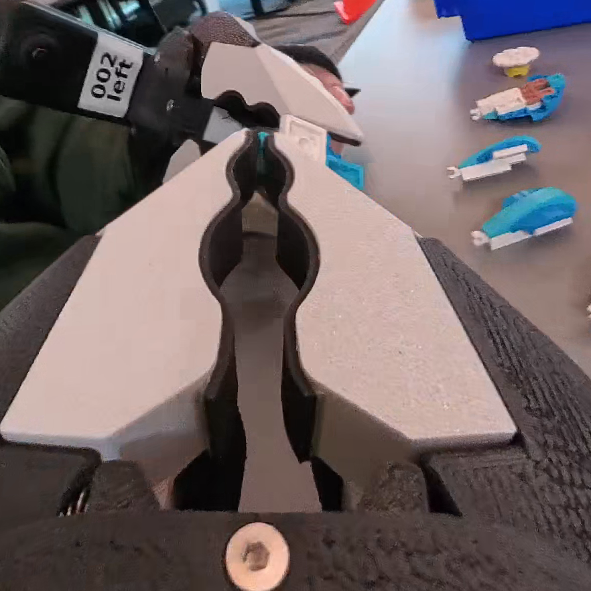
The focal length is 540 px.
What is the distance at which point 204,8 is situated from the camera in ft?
9.606

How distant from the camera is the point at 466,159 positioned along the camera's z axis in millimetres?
280

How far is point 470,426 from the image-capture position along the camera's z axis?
72 millimetres

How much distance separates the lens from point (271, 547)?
0.059 meters

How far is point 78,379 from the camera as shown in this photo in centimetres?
7.3

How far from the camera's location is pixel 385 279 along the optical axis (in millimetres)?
89

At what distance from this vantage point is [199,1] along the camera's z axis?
9.694 ft

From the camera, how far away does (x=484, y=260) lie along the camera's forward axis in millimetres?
239

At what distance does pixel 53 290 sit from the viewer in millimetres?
85
